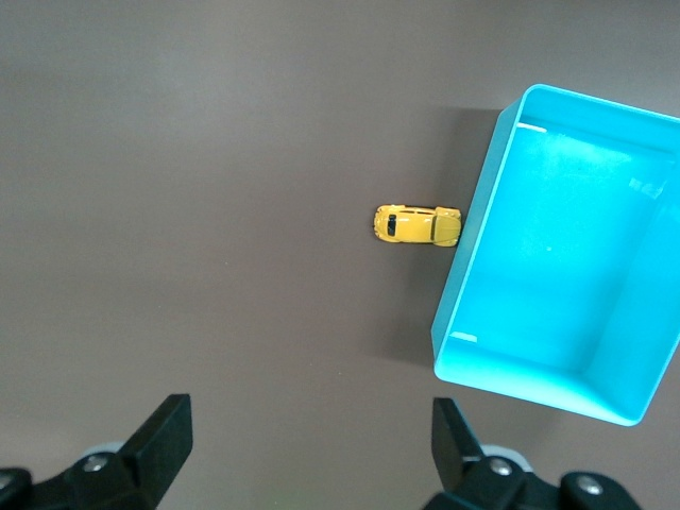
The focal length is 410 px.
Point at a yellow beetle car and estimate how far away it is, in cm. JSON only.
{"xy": [397, 223], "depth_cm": 49.9}
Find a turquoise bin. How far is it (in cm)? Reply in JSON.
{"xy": [558, 316], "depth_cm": 54.1}
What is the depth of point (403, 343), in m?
0.561
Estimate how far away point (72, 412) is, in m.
0.614
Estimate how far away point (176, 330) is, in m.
0.575
